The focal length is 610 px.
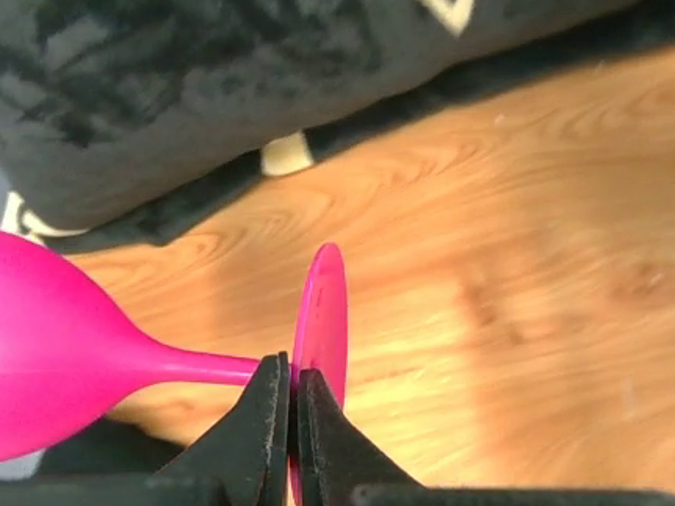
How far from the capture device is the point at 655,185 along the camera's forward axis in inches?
14.22

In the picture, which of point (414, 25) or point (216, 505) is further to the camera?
point (414, 25)

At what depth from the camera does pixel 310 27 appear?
28.8 cm

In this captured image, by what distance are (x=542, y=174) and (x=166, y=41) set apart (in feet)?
0.756

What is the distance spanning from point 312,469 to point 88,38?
27.0 centimetres

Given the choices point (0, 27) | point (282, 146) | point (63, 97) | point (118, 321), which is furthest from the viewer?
point (282, 146)

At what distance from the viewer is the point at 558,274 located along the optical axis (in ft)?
1.197

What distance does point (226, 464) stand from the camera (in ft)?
0.267

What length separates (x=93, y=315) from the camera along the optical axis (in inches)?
6.87

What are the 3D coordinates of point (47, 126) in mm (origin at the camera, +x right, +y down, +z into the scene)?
(-159, -69, 330)

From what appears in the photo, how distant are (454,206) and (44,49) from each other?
248 mm

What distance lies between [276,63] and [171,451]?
0.258 metres

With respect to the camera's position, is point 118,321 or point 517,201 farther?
point 517,201

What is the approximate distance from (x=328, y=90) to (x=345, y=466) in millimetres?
274

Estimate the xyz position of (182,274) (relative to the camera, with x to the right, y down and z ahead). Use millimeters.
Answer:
(-115, 16, 448)

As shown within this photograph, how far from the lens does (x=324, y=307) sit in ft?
0.535

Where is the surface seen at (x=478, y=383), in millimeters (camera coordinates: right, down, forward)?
(83, 77, 363)

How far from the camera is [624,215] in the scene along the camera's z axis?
14.25 inches

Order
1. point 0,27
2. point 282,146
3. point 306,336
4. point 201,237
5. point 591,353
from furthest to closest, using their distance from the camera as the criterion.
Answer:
point 201,237 → point 282,146 → point 591,353 → point 0,27 → point 306,336

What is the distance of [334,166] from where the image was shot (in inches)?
16.96

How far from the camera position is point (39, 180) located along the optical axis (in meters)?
0.372

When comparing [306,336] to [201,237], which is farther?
[201,237]

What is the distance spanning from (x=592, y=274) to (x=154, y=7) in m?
0.272
